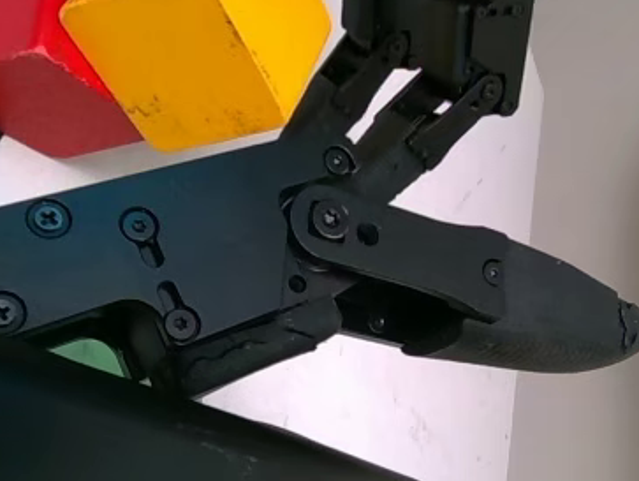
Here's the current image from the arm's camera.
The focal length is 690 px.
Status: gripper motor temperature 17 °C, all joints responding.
Tell me: pixel (x=157, y=141) or the yellow block @ (x=198, y=14), which is nearer the camera?
yellow block @ (x=198, y=14)
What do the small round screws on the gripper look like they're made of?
Dark metal
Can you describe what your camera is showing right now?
A black robotic gripper with visible screws and linkages is in front of a white surface, with a yellow block and a red block at the upper left.
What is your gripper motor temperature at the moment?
17 °C
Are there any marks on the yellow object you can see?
Yes, it has dark scuffs and smudges on its surface.
